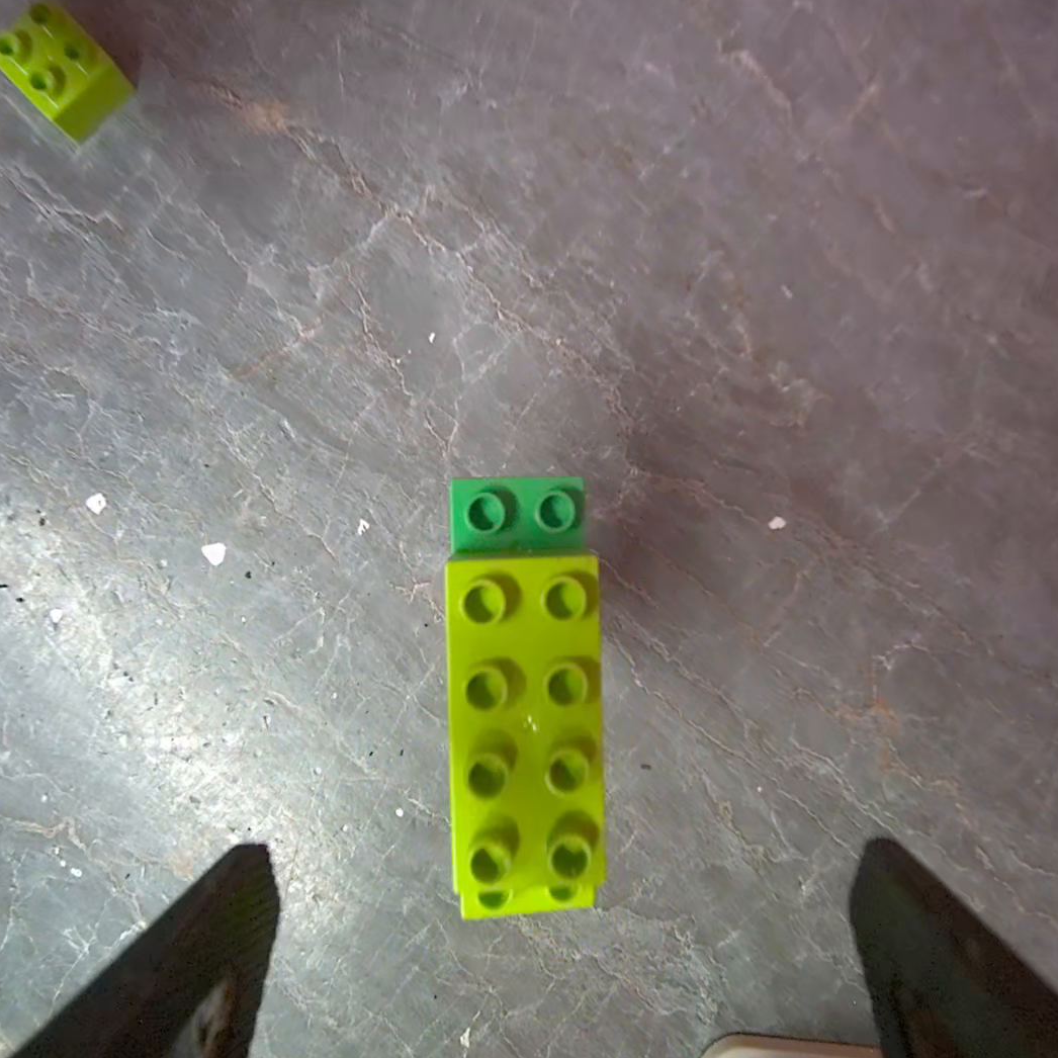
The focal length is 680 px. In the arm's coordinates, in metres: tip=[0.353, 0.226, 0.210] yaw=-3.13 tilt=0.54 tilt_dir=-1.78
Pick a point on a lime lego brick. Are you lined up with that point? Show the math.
Lime lego brick: pixel (521, 603)
Going straight down, the gripper lands at: (532, 785)
Gap right in the image ≈ -0.003 m
Gap up in the image ≈ 0.034 m
Image right, in the arm's axes = (cos(yaw), sin(yaw)) = (cos(-3.13), sin(-3.13)) = (-1.000, -0.012)
Image up, in the arm's axes = (-sin(yaw), cos(yaw)) = (0.012, -1.000)
Move = gap right × image right + gap up × image up = -0.003 × (-1.000, -0.012) + 0.034 × (0.012, -1.000) = (0.003, -0.034) m
Target = tip + move = (0.353, 0.226) + (0.003, -0.034) = (0.356, 0.192) m
Length of the move = √(0.003² + (-0.034)²) = 0.034 m
Lined up (within 0.02 m)? 0.034 ≥ 0.02, so no
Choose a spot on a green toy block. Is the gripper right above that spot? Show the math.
Green toy block: pixel (42, 51)
Going straight down, the gripper lands at: (532, 785)
Gap right in the image ≈ -0.173 m
Gap up in the image ≈ 0.215 m
Image right, in the arm's axes = (cos(yaw), sin(yaw)) = (cos(-3.13), sin(-3.13)) = (-1.000, -0.012)
Image up, in the arm's axes = (-sin(yaw), cos(yaw)) = (0.012, -1.000)
Move = gap right × image right + gap up × image up = -0.173 × (-1.000, -0.012) + 0.215 × (0.012, -1.000) = (0.176, -0.213) m
Target = tip + move = (0.353, 0.226) + (0.176, -0.213) = (0.529, 0.013) m
Length of the move = √(0.176² + (-0.213)²) = 0.276 m
Lined up (within 0.02 m)? 0.276 ≥ 0.02, so no
